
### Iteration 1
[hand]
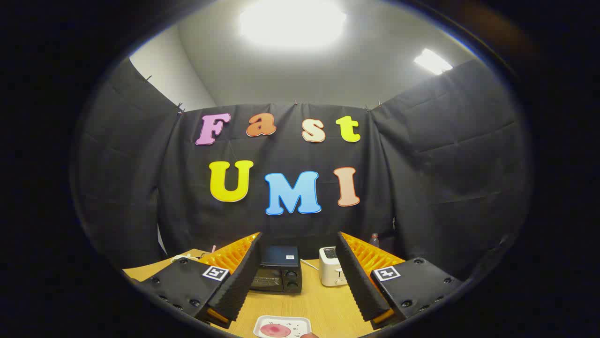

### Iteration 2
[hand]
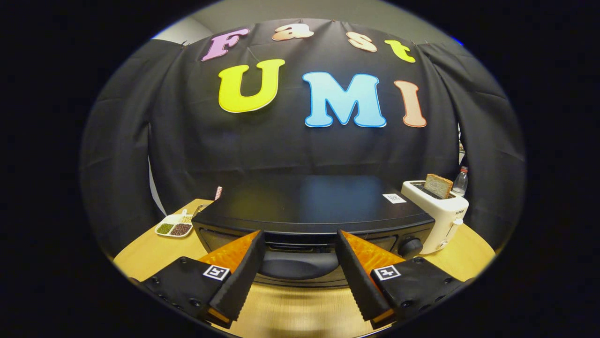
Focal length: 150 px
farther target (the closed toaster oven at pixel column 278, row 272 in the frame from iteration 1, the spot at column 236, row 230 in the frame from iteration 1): The spot at column 236, row 230 in the frame from iteration 1
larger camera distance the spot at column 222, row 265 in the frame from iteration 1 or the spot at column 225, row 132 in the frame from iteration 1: The spot at column 225, row 132 in the frame from iteration 1

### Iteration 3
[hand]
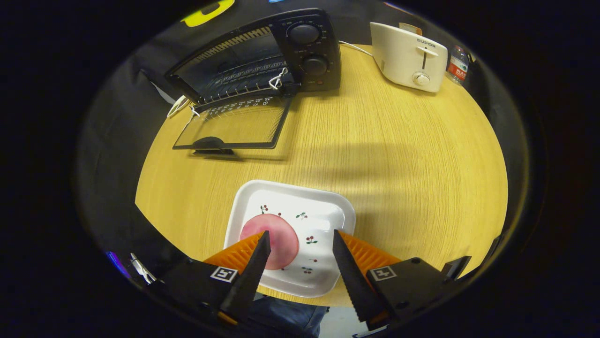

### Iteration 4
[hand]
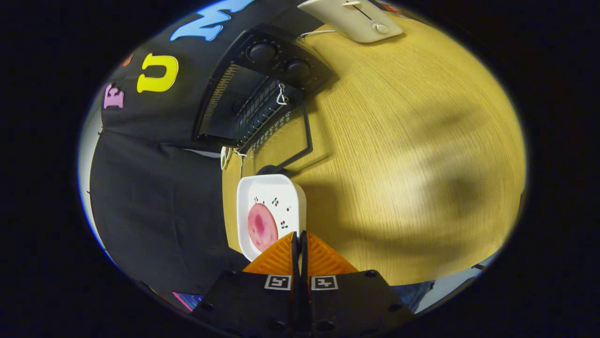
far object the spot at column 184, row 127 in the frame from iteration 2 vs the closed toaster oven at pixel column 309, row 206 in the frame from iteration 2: The spot at column 184, row 127 in the frame from iteration 2

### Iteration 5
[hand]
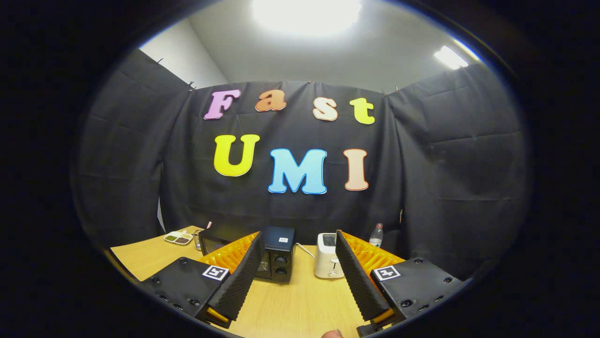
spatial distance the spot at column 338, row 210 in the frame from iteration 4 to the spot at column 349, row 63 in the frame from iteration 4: 29cm
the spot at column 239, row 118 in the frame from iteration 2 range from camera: 53cm
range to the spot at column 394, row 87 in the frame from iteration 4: 14cm
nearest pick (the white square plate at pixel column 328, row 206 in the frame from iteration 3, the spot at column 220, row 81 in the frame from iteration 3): The white square plate at pixel column 328, row 206 in the frame from iteration 3
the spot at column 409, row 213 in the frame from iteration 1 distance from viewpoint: 71cm
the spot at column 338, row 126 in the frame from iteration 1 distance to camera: 111cm
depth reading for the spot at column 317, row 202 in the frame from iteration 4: 23cm
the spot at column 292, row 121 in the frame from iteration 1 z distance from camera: 107cm
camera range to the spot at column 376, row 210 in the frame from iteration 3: 14cm
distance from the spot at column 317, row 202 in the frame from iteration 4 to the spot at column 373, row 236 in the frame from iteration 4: 10cm
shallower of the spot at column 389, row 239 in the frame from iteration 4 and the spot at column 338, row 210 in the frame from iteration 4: The spot at column 389, row 239 in the frame from iteration 4
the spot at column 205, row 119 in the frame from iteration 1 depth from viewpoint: 99cm
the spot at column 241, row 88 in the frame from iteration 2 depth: 50cm
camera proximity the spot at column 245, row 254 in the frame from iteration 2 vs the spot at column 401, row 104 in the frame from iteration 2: The spot at column 245, row 254 in the frame from iteration 2
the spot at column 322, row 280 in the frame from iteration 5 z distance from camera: 40cm
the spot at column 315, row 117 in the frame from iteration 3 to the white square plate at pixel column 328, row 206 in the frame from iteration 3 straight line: 13cm
